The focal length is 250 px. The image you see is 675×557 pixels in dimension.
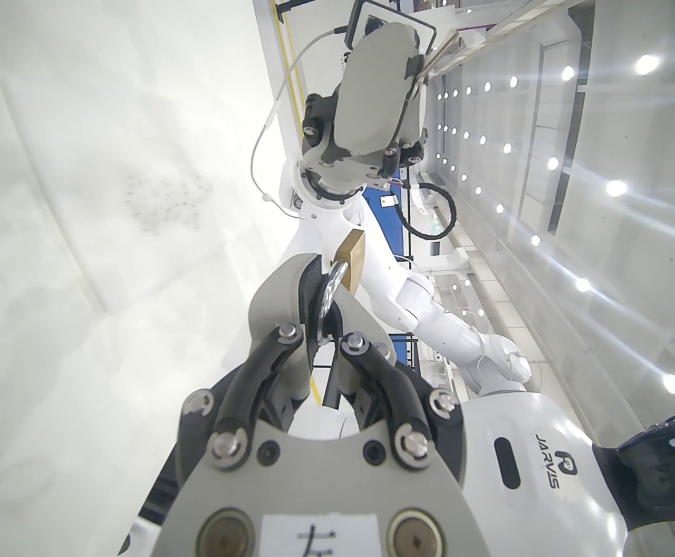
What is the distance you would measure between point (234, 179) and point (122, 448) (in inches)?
15.62

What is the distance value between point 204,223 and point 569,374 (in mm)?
5981

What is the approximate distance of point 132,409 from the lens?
249 millimetres

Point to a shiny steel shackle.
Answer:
[330,296]

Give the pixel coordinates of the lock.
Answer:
[353,260]

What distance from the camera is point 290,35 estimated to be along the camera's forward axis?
2.40 m

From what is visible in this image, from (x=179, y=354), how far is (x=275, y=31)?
120.10 inches

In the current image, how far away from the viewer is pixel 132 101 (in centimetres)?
24.5

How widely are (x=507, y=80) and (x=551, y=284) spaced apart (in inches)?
153.24

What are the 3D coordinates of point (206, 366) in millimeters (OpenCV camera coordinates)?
(-176, 128, 362)

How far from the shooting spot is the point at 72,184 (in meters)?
0.20

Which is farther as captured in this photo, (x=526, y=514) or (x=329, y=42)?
(x=329, y=42)

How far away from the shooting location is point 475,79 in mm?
5178

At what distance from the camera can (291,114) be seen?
8.723 feet

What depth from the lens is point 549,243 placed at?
428.3cm

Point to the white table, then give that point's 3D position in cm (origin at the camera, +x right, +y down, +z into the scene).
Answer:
[79, 157], at (-21.3, -10.3, 20.0)

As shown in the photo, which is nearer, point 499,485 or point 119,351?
point 119,351

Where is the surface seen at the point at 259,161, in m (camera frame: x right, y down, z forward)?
(-0.143, -0.244, 0.521)

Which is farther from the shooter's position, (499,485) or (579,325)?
(579,325)

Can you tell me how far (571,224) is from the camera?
150.74 inches
